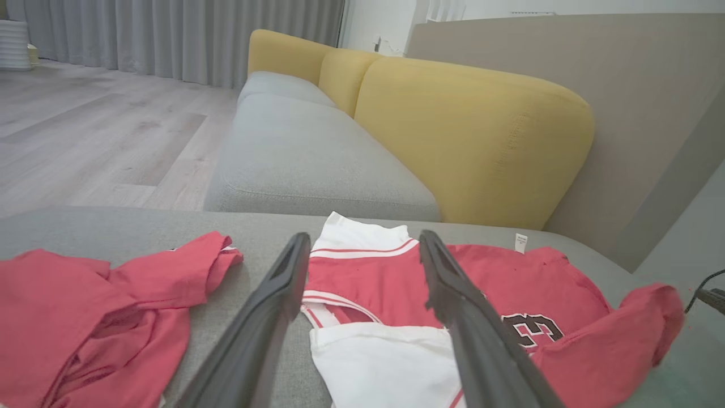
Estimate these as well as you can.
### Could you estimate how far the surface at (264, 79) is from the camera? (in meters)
approx. 1.92 m

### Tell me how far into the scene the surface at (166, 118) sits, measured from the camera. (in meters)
approx. 1.81 m

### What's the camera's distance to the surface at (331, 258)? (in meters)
approx. 0.33 m

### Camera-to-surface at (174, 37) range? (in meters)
approx. 2.81 m

